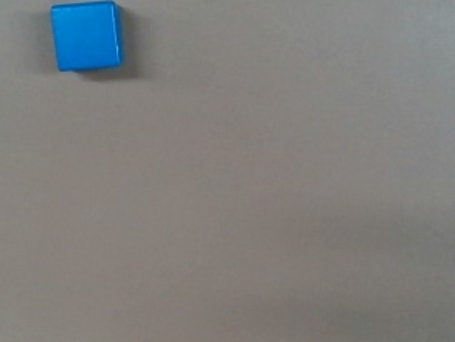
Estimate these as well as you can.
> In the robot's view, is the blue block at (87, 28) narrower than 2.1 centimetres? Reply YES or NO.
NO.
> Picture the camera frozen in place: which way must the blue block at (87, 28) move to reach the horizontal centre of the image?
Right.
